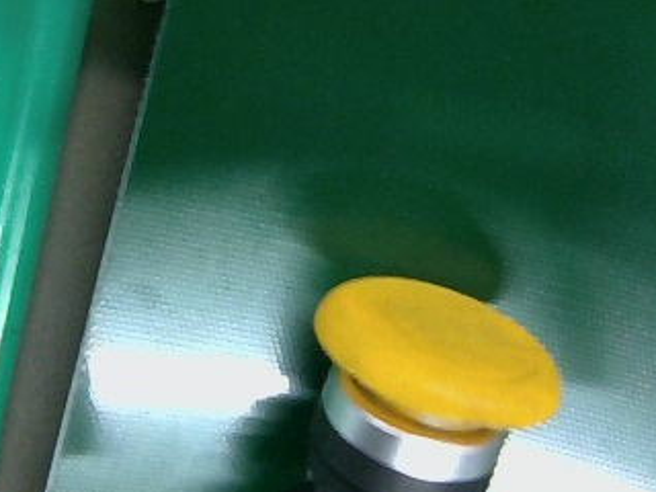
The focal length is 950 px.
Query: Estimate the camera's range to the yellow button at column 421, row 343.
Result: 6 in.
